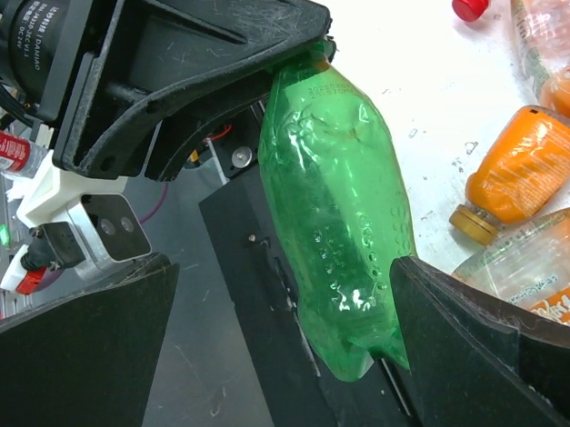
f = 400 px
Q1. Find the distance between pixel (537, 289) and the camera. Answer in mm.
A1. Approximately 290mm.

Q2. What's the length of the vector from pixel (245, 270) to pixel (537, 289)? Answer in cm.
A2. Looks like 29.7cm.

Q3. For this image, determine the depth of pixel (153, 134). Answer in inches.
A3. It's roughly 8.5in from the lens.

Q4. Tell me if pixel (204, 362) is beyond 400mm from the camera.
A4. Yes

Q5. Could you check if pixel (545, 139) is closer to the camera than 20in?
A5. Yes

